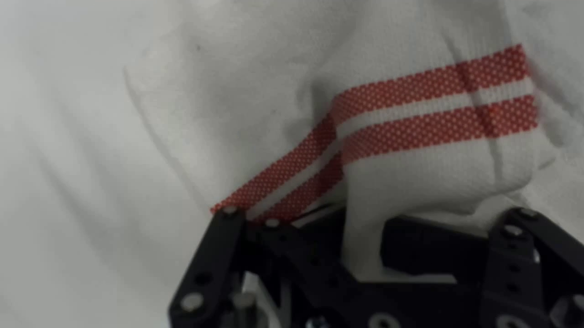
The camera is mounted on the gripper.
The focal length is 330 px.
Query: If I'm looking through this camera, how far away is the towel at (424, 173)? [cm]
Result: I'd estimate 11.8 cm.
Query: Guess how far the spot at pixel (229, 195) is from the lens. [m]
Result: It's roughly 0.143 m from the lens.
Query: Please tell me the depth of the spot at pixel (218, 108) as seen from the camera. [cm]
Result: 14.2 cm, roughly.
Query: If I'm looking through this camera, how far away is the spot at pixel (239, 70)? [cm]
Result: 13.9 cm or so.
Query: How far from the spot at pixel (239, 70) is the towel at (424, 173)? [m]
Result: Around 0.083 m, point to point.
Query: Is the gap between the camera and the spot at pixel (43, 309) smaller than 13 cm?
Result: no
